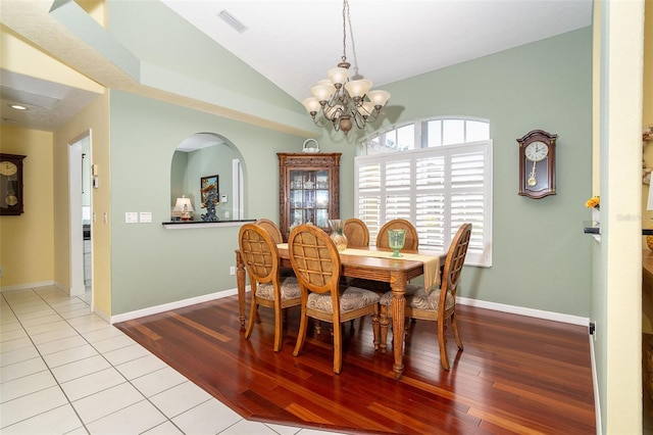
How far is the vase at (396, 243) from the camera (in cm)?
275.0
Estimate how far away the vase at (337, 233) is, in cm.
322.1
